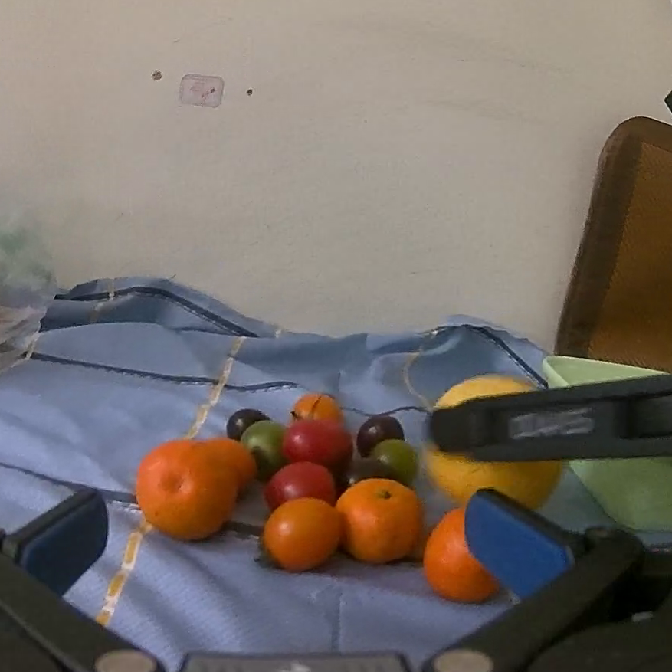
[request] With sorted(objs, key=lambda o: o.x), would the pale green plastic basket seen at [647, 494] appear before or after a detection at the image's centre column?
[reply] after
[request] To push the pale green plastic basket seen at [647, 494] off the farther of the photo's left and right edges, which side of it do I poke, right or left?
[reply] right
